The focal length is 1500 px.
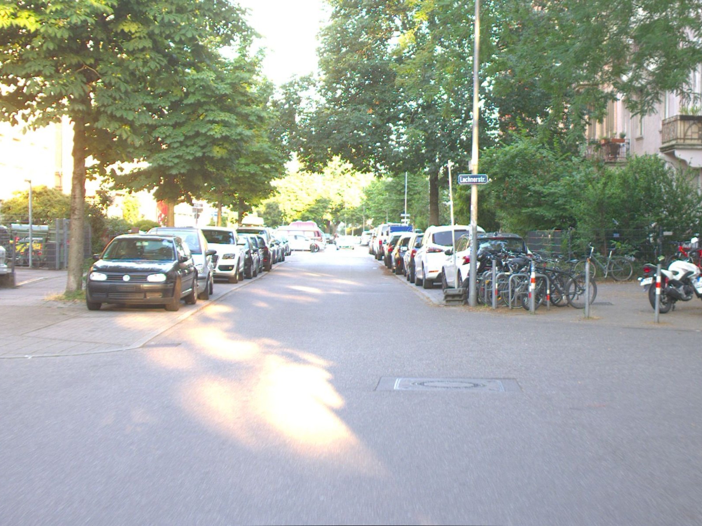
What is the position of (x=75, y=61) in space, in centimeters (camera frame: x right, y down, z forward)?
(-530, -386, 2890)

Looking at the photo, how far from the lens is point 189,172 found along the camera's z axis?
48166 mm

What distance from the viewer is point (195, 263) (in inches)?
1149

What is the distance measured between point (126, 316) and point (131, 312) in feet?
5.07

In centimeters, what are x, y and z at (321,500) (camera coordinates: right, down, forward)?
(-16, 129, 823)

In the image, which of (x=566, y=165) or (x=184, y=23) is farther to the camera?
(x=566, y=165)

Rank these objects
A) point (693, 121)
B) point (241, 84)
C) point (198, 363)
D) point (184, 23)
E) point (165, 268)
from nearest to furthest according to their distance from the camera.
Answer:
point (198, 363), point (165, 268), point (184, 23), point (241, 84), point (693, 121)

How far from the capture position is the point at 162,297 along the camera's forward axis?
27.9 meters

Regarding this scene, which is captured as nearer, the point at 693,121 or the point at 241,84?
the point at 241,84

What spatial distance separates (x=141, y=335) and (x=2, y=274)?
1578 centimetres

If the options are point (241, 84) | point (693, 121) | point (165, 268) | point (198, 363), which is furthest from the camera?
point (693, 121)

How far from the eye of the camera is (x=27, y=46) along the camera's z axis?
2912cm

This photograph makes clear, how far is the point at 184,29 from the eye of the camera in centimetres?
2976

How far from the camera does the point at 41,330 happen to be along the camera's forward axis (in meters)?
22.4

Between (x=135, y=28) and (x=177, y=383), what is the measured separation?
16971 millimetres

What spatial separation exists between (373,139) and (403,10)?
16.5 feet

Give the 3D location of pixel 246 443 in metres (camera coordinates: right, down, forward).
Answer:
(-0.71, 1.21, 10.14)

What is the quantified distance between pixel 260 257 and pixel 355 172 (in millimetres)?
9215

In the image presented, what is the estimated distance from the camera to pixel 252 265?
44442 mm

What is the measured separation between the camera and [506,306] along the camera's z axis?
29214 millimetres

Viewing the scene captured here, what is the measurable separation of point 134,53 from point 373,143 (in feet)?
96.3

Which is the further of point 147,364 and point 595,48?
point 595,48

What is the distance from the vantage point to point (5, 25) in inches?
1107
